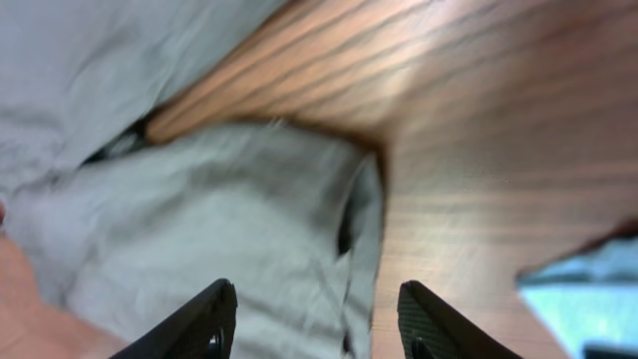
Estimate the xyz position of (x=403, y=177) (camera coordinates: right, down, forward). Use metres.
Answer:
(0.043, -0.001, 0.161)

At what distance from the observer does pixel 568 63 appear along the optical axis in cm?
11.3

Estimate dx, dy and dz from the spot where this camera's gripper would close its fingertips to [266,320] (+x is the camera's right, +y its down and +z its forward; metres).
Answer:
(-0.043, 0.089, 0.185)

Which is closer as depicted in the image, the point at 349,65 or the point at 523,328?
the point at 349,65

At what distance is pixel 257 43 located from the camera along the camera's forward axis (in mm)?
163

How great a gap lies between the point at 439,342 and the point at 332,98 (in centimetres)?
11.9

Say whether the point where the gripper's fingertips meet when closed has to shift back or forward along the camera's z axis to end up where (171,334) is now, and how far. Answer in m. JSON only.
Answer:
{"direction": "back", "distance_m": 0.034}

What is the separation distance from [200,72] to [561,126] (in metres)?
0.18

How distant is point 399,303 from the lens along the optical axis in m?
0.10

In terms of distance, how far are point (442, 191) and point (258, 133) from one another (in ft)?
0.33

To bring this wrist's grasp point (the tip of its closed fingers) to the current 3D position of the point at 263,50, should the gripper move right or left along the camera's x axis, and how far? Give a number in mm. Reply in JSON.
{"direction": "left", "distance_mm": 26}

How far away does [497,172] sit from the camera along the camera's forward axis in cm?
14.0

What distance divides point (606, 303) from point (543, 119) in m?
0.09

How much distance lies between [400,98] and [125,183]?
221 mm

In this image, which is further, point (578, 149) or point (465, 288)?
point (465, 288)

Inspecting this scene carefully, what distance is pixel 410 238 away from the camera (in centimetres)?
17.6

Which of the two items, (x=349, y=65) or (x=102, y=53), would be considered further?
(x=102, y=53)

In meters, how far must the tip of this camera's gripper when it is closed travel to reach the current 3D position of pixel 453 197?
0.09

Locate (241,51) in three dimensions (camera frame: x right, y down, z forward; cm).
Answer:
(-3.9, -6.7, 16.9)

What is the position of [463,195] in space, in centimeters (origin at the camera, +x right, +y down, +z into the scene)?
(6.9, 0.8, 15.2)

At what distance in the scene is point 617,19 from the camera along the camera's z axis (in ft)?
0.34

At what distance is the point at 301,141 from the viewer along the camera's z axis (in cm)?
17.3

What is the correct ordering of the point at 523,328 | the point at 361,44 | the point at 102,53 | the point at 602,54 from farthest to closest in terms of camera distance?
the point at 102,53 > the point at 523,328 > the point at 361,44 > the point at 602,54

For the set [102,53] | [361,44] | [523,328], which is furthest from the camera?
[102,53]

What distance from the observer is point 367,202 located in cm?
17.5

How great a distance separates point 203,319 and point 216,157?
136 mm

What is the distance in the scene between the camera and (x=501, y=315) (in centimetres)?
17.2
